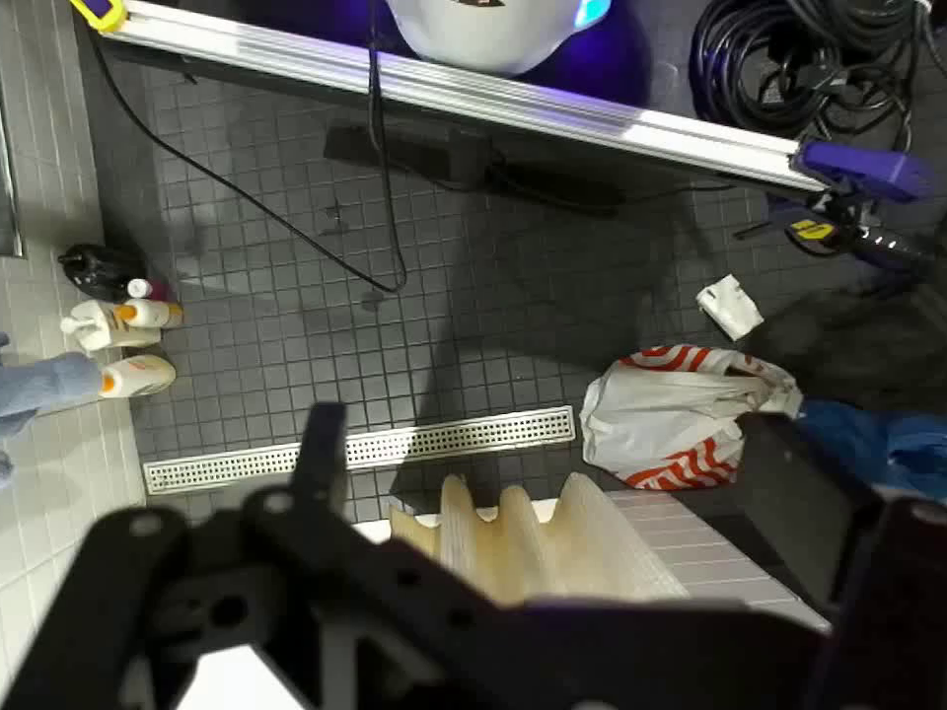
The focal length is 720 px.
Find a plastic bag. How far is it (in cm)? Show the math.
Pixel: (665, 402)
Edge pixels: (691, 345), (691, 487)
Size in pixels = 487 - 345 = 142 px
True size ≈ 29.1 cm
Depth = focal length · true size / size in pixels = 720 · 29.1 / 142 = 147.5 cm
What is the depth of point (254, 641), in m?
0.113
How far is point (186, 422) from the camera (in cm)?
164.6
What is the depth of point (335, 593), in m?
0.090
